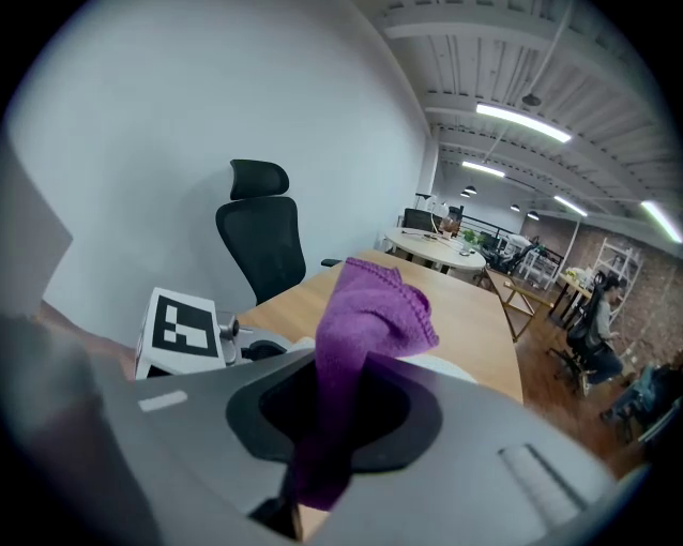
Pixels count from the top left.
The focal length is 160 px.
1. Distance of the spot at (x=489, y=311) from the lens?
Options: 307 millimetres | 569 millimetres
569 millimetres
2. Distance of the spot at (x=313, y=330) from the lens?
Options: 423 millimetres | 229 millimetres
423 millimetres
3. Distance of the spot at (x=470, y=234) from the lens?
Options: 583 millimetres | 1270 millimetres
1270 millimetres
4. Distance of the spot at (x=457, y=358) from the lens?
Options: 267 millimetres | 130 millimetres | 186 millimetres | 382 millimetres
382 millimetres
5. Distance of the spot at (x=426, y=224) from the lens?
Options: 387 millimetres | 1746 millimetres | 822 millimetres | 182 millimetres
1746 millimetres
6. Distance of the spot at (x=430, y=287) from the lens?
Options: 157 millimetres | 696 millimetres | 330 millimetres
696 millimetres
